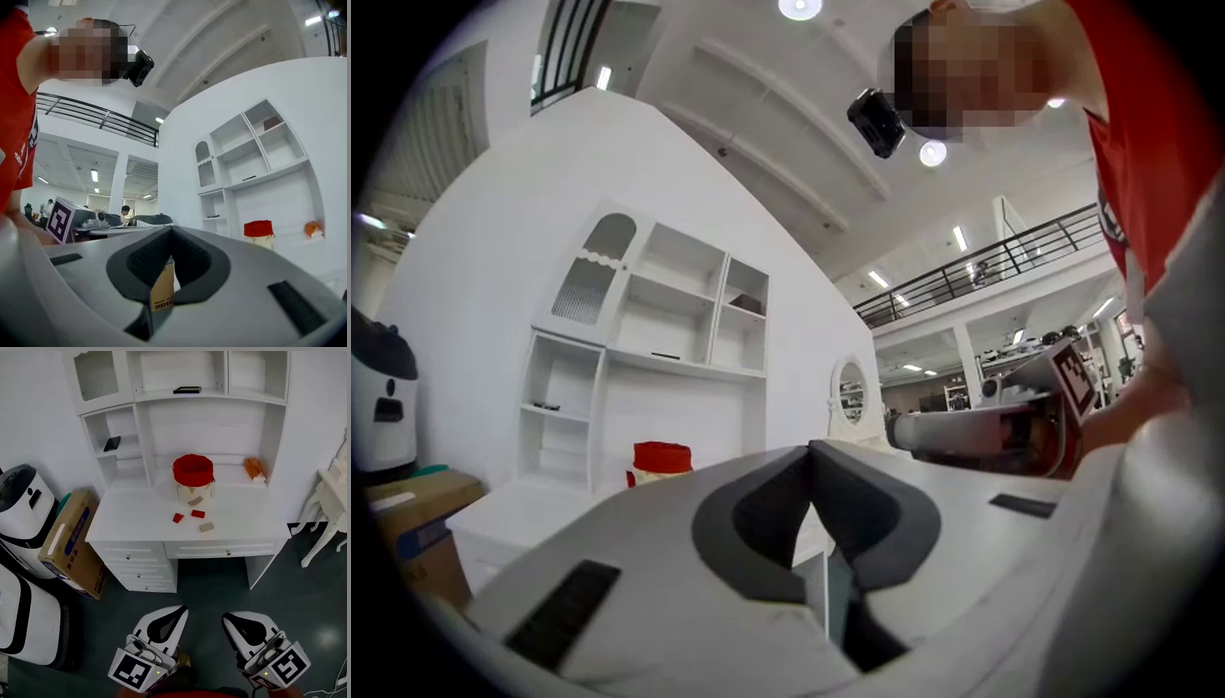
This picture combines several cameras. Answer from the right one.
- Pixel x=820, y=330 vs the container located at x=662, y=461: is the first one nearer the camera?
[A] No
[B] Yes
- A
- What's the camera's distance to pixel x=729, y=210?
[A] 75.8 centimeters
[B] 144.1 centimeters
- B
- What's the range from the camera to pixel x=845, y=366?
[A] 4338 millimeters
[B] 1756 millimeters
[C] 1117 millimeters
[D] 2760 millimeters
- B
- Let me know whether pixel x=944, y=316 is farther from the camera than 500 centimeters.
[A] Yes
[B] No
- B
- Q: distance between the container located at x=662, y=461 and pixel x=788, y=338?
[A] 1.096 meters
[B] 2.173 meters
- A
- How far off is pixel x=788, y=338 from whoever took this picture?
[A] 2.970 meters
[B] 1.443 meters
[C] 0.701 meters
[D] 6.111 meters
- B
